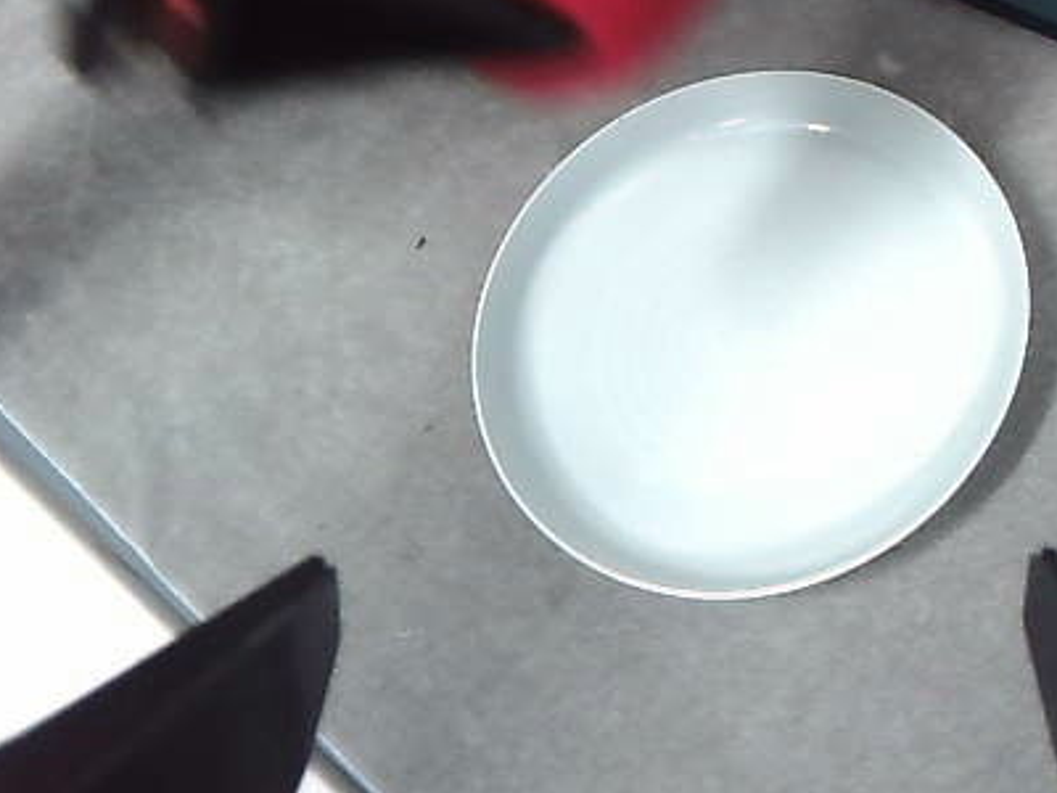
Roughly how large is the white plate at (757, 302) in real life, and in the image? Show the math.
True span ≈ 18.5 cm
Edge pixels: (476, 334), (1026, 334)
Span in pixels = 1026 − 476 = 550 px
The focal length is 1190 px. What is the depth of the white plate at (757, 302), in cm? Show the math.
Distance = focal length × true span / span in pixels = 1190 × 18.5 / 550 = 40.0 cm
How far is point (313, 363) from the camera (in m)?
0.454
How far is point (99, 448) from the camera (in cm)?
46.8
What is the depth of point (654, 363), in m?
0.405
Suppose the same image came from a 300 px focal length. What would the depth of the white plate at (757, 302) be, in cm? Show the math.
Distance = focal length × true span / span in pixels = 300 × 18.5 / 550 = 10.1 cm
